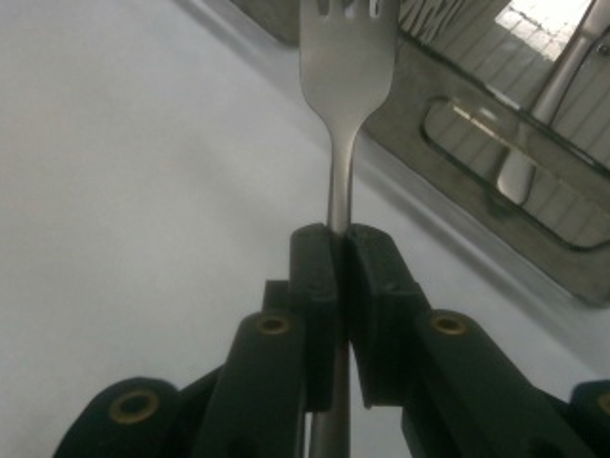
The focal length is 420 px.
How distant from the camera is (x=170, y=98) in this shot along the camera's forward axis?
8.86 inches

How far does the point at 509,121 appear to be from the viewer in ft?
0.458

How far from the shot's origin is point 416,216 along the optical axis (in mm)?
206

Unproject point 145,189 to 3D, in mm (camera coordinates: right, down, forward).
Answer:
(-81, -20, 211)

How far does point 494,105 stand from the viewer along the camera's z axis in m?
0.138

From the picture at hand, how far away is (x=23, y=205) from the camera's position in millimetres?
209

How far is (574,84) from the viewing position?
225mm

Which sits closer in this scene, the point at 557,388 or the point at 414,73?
the point at 414,73

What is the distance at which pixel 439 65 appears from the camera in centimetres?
14.2

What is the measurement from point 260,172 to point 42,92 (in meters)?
0.132

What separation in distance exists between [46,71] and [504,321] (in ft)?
0.899

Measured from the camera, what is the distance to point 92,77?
0.752ft

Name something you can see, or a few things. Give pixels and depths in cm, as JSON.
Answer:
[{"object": "metal fork", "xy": [347, 58], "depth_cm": 9.4}]

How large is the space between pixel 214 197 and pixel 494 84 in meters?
0.161

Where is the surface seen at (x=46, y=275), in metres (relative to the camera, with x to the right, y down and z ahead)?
(-0.126, 0.023, 0.199)

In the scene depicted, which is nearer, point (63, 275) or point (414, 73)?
point (414, 73)

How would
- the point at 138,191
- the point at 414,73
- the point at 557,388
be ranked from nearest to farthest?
the point at 414,73
the point at 557,388
the point at 138,191
